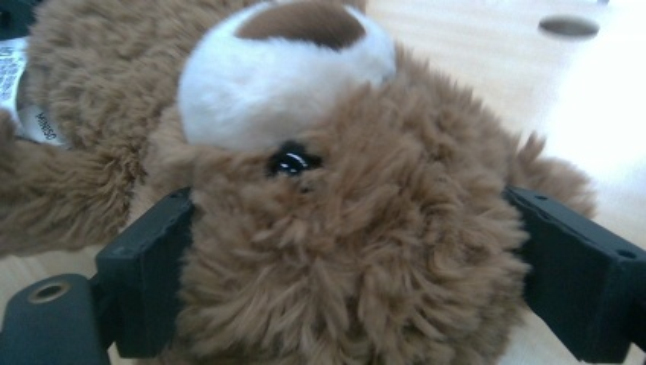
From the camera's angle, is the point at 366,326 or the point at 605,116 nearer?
the point at 366,326

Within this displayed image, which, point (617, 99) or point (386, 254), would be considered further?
point (617, 99)

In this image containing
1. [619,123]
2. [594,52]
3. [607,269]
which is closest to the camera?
[607,269]

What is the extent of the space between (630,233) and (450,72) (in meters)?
0.173

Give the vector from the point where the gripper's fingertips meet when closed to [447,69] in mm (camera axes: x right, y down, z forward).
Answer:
(99, -104, 172)

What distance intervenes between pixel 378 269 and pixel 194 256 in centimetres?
4.1

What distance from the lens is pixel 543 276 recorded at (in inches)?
2.86

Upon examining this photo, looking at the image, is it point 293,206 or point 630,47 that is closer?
point 293,206

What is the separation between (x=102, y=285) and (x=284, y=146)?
47 millimetres

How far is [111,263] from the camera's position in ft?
0.198

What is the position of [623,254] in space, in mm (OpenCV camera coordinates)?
(58, 14, 63)

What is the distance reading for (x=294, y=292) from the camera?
69mm

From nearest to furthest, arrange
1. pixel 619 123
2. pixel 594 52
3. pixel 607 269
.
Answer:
pixel 607 269 < pixel 619 123 < pixel 594 52

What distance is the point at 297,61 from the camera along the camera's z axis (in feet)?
0.275

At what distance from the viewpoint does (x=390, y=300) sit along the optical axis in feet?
0.222

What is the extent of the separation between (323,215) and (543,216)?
4.9cm

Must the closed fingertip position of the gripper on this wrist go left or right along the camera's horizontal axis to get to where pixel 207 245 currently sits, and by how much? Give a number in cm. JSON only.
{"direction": "left", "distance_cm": 3.5}

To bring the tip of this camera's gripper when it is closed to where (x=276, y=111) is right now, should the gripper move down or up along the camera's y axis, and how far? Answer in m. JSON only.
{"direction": "up", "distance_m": 0.024}

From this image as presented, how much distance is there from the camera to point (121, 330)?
0.203 ft

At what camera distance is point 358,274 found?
0.069 metres

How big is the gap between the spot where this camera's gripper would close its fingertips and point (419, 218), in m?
0.041

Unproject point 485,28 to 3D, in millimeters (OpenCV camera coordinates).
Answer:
(166, -157, 335)

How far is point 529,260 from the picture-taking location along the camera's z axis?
0.076 m

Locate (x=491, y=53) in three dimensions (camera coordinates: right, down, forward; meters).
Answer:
(0.153, -0.116, 0.298)

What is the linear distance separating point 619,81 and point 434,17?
0.182m

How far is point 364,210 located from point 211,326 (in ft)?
0.134

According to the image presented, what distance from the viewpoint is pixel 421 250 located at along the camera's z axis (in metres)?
0.072
